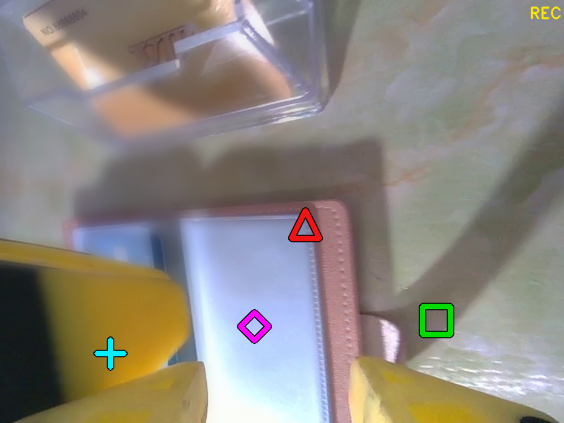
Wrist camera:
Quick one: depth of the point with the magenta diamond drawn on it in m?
Depth: 0.153 m.
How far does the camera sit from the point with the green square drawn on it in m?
0.133 m from the camera.
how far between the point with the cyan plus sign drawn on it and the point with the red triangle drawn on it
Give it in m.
~0.077 m
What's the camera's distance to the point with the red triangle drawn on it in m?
It's 0.141 m away.
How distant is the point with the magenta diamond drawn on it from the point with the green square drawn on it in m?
It's about 0.063 m.
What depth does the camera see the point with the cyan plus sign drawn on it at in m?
Roughly 0.081 m.
